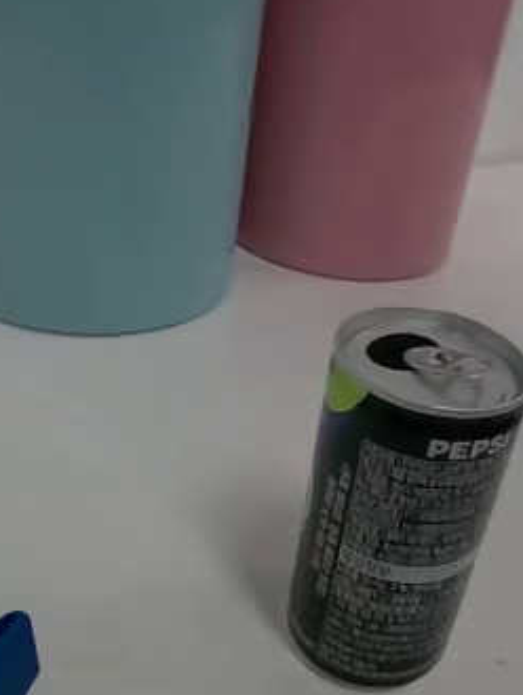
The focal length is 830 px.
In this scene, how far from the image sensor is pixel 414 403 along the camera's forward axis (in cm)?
19.4

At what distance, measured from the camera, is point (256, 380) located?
0.39m

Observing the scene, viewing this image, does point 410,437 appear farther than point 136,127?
No

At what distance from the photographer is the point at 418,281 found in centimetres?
50.1

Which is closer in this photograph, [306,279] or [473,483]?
[473,483]

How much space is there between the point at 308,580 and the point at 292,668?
30 mm

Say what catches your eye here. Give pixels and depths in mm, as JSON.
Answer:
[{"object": "small silver-grey aluminum can", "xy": [401, 502], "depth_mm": 205}, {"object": "light blue bin", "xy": [72, 43], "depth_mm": 339}, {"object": "pink bin", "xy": [389, 51], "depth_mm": 423}]

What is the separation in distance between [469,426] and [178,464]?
16.1 cm

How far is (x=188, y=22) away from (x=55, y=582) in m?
0.23

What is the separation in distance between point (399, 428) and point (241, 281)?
28.9 cm

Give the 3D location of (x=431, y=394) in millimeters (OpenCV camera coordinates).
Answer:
(41, 12, 198)

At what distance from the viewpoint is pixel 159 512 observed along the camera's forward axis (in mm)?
303

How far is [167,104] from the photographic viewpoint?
1.187 ft

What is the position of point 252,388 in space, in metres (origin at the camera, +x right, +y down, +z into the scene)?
(-0.004, 0.019, 0.382)

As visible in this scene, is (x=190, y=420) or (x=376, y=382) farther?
(x=190, y=420)

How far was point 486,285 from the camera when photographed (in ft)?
1.67

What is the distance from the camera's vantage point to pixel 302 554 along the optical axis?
241mm

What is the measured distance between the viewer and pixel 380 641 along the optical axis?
0.753 feet
